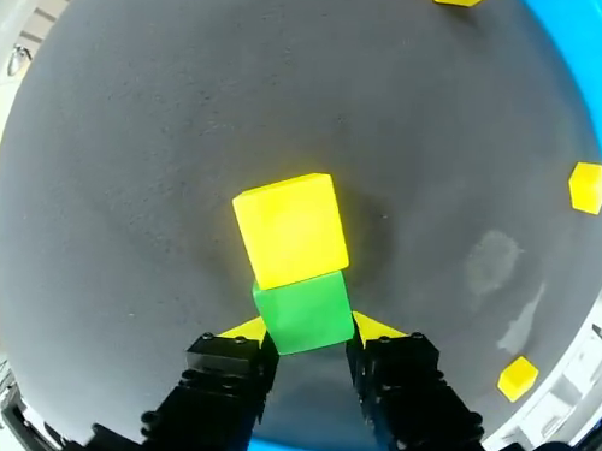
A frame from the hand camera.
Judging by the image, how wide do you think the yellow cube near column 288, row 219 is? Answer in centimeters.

2.8 centimeters

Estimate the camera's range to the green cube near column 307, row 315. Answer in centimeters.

7.6 centimeters

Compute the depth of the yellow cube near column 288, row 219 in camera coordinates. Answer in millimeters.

71 millimeters

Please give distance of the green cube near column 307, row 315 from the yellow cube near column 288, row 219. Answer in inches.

1.2 inches

